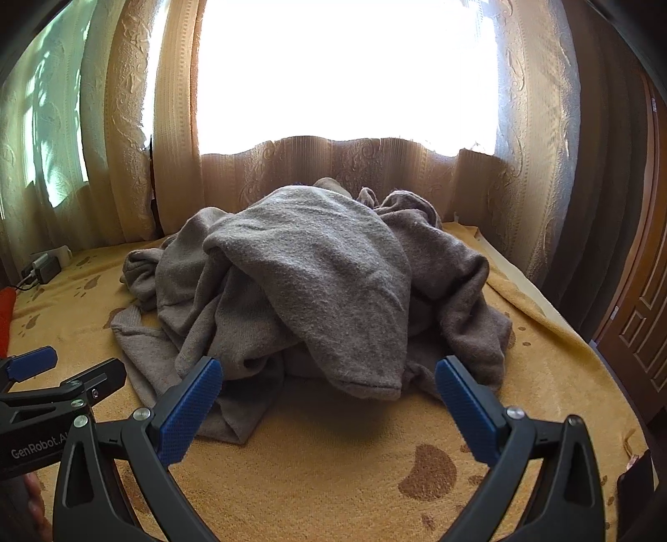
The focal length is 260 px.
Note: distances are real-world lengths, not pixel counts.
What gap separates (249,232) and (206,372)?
111 mm

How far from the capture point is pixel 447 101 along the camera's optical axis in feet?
1.113

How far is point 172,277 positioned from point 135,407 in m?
0.135

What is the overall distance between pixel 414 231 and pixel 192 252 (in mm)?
217

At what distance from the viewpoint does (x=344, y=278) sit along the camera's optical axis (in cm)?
16.7

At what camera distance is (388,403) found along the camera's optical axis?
17.1 cm

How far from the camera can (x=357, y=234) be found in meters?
0.196

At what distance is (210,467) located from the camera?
123mm

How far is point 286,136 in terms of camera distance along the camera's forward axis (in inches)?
14.73

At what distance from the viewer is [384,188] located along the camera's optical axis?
438mm

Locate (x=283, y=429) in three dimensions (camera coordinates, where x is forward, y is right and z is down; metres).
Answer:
(0.154, -0.031, 0.100)

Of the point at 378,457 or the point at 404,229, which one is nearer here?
the point at 378,457

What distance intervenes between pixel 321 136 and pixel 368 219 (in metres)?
0.256

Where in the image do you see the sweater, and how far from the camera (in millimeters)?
(316, 284), 155 millimeters

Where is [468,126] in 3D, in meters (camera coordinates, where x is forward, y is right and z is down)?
(0.367, 0.266, -0.300)

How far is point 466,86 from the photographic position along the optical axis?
31.9cm

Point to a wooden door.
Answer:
[645,300]

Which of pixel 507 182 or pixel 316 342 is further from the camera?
pixel 507 182

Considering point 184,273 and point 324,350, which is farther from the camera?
point 184,273
